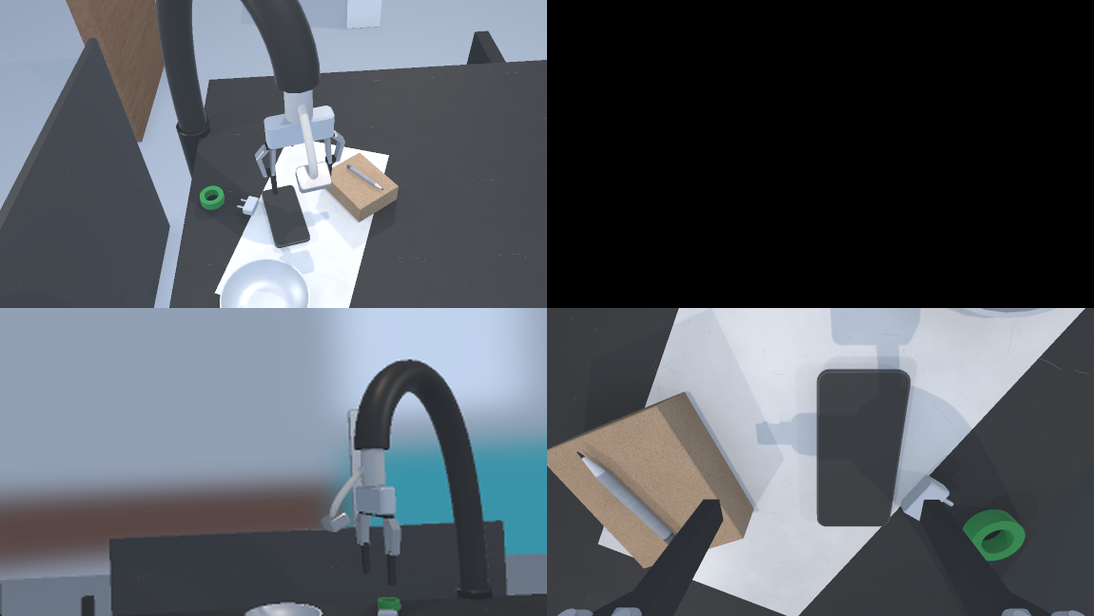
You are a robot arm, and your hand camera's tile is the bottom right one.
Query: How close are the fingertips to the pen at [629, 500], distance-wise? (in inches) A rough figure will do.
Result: 7 inches, roughly.
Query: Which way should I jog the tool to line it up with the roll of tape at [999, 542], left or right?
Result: Confirmed: right.
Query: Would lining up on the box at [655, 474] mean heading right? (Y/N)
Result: N
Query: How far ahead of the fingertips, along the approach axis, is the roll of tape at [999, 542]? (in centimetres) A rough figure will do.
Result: Around 11 centimetres forward.
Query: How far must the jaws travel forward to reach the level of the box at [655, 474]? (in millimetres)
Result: Estimated 71 millimetres.
